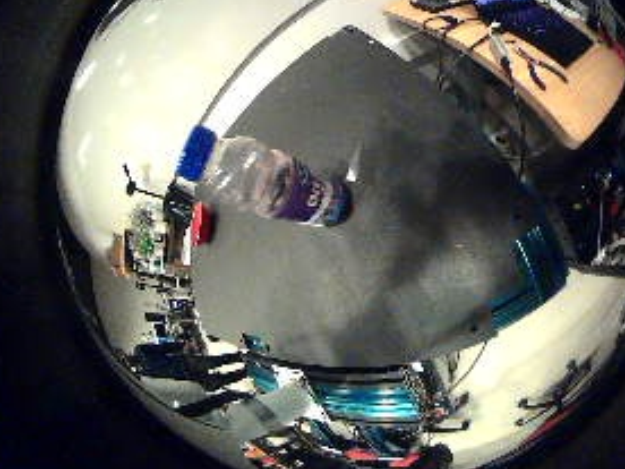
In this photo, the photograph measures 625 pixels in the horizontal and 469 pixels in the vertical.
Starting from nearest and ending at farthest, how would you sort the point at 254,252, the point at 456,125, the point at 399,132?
1. the point at 456,125
2. the point at 399,132
3. the point at 254,252

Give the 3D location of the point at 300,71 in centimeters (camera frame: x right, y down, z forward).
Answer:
(-8.2, -51.8, 41.0)

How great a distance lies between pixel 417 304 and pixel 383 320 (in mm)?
46

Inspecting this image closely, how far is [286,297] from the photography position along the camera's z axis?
12.00 inches

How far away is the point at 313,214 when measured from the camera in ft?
0.614

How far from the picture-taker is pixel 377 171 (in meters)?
0.213

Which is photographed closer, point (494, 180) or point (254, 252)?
point (494, 180)

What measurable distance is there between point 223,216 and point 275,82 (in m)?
0.534

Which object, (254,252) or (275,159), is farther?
(254,252)

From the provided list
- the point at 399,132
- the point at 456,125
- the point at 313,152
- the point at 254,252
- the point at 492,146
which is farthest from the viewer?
the point at 254,252

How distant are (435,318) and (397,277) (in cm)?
6.5

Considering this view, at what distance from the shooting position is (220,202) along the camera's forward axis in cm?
56.7

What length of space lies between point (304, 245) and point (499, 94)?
1.000 meters

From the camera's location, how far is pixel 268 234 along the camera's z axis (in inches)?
14.01

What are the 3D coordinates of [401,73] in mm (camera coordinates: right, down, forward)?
(143, -279, 184)

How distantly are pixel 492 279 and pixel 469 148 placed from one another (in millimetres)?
157

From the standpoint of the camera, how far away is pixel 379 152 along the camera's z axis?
211mm

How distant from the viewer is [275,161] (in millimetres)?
132

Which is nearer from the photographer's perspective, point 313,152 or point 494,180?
point 494,180

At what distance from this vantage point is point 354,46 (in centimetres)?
26.6

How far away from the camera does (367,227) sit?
0.712 feet

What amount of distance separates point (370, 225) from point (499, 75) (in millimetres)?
330

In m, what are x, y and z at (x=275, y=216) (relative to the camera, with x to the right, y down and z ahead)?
(-0.035, -0.016, 0.165)
